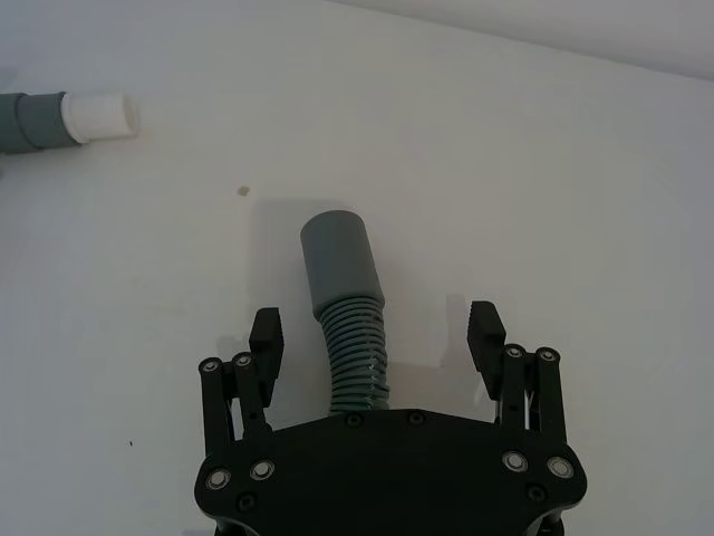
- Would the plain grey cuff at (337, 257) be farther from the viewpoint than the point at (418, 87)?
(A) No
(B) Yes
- (A)
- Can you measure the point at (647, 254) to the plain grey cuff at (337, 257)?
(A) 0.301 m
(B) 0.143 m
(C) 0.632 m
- (B)
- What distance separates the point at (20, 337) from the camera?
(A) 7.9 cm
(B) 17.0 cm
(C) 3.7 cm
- (B)
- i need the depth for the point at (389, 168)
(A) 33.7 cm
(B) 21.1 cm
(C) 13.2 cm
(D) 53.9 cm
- (B)
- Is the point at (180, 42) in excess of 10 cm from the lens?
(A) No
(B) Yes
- (B)
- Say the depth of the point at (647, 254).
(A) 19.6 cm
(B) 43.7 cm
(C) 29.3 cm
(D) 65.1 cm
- (A)
